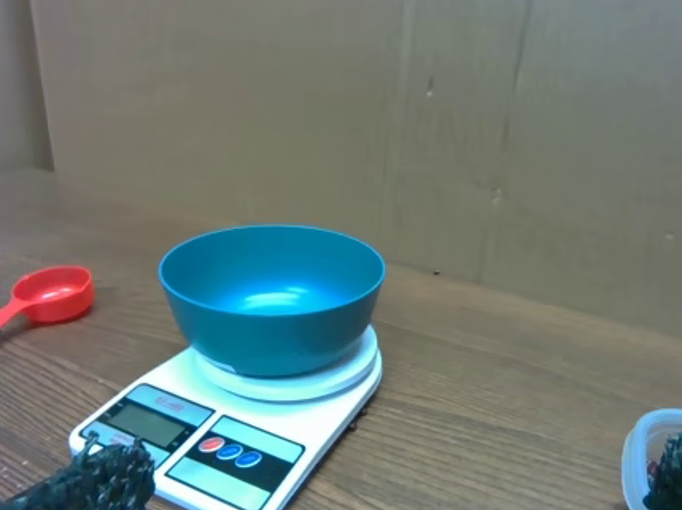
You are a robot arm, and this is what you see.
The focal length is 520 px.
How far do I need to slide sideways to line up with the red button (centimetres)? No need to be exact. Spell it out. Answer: left by thirteen centimetres
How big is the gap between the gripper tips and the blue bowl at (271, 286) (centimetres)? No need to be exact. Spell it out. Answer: thirty-nine centimetres
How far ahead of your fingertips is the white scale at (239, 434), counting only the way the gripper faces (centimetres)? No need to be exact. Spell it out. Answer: nineteen centimetres
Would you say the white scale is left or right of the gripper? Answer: left
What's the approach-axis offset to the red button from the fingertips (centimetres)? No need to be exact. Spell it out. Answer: eighteen centimetres
